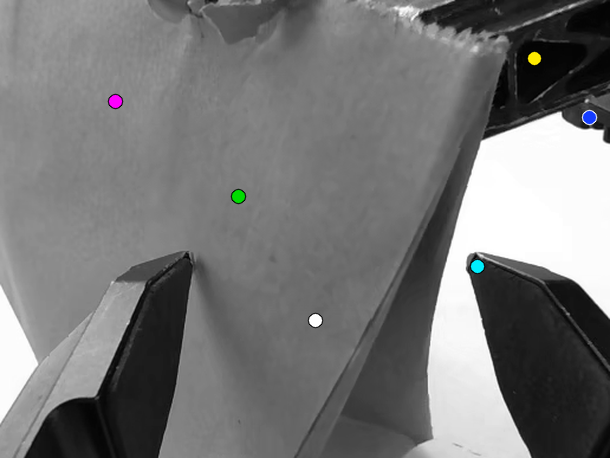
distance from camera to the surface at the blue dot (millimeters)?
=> 110mm
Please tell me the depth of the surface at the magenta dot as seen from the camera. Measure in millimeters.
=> 111mm
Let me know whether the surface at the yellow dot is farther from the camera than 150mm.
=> Nope
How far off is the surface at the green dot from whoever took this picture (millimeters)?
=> 95mm
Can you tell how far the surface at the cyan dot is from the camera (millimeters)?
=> 95mm
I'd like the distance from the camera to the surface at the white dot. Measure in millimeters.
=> 87mm
